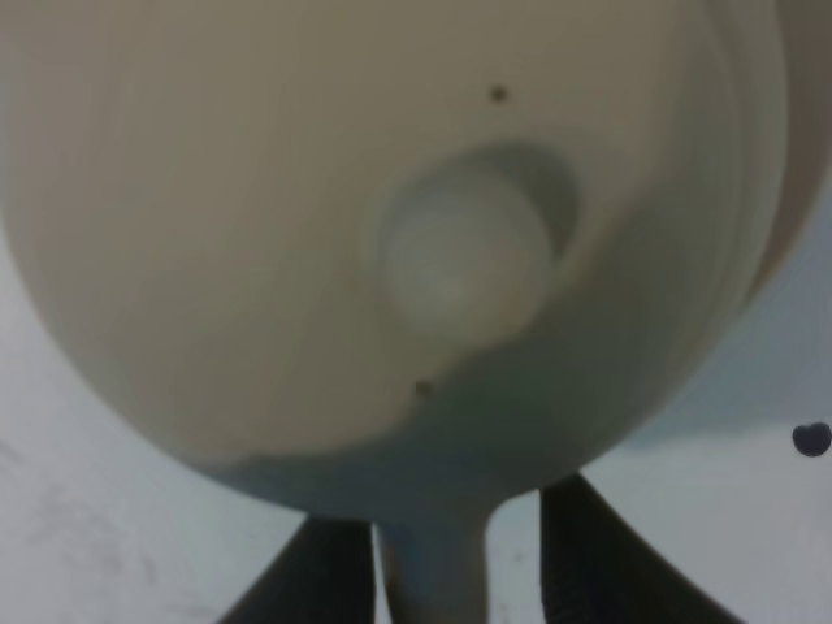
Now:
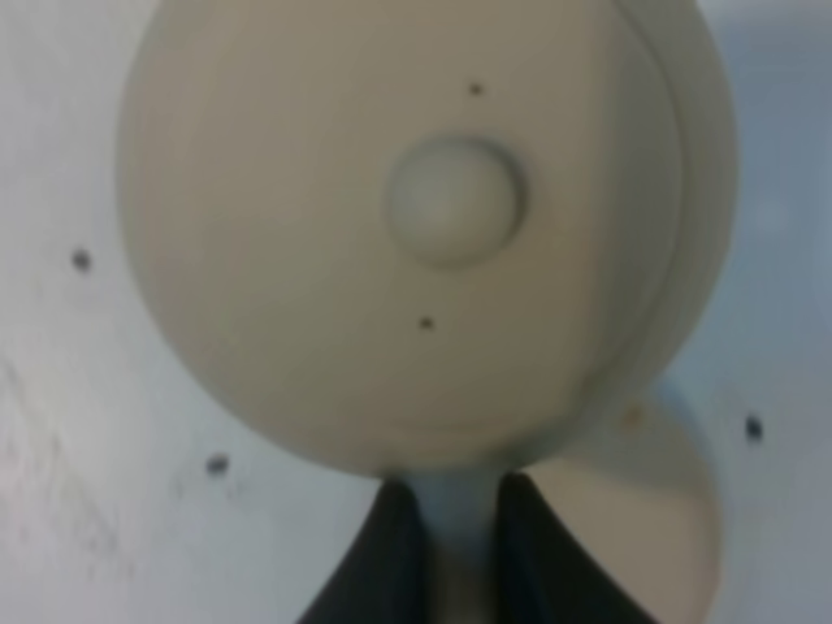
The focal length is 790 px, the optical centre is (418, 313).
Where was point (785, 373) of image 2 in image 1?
out of view
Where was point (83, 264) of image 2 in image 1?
out of view
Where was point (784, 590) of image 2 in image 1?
out of view
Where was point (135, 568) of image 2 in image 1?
out of view
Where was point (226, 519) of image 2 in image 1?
out of view
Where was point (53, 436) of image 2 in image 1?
out of view
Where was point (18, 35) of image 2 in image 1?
out of view
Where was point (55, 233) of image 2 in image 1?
out of view
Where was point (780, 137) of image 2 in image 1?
out of view
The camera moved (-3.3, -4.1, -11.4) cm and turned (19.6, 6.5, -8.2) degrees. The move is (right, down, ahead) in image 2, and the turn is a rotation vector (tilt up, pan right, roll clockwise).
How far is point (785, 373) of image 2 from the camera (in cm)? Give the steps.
Match in image 1: out of view, so can't triangulate
Depth ≈ 26.1 cm
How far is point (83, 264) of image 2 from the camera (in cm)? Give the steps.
Match in image 1: out of view, so can't triangulate
Depth ≈ 23.3 cm
